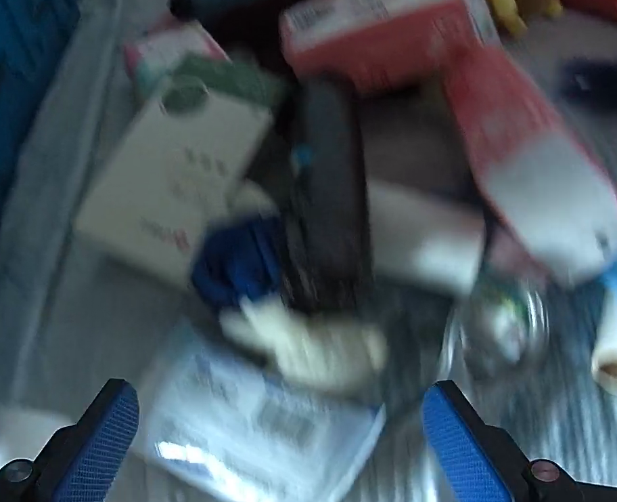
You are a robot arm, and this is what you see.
How far off is the white packet @ [268, 444] from whoever took this picture?
Answer: Approx. 0.163m.
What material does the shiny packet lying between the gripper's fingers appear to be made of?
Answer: It appears to be made of plastic.
What is the direct line distance between the white packet @ [268, 444] and the surface at [501, 348]?
Answer: Approx. 0.115m.
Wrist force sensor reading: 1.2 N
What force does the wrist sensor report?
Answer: 1.2 N
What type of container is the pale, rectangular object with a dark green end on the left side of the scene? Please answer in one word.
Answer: Box
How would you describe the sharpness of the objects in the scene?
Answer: The objects are noticeably blurred, so their details and printed text are hard to read.
